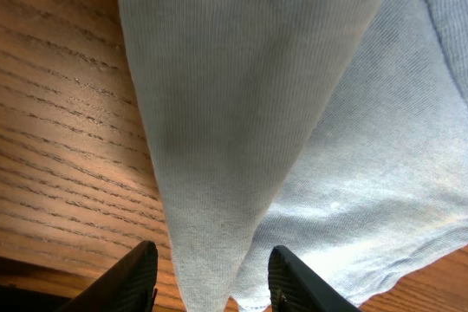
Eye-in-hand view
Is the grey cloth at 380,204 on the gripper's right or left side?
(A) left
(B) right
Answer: (B)
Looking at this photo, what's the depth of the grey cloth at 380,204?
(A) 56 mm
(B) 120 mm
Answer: (B)
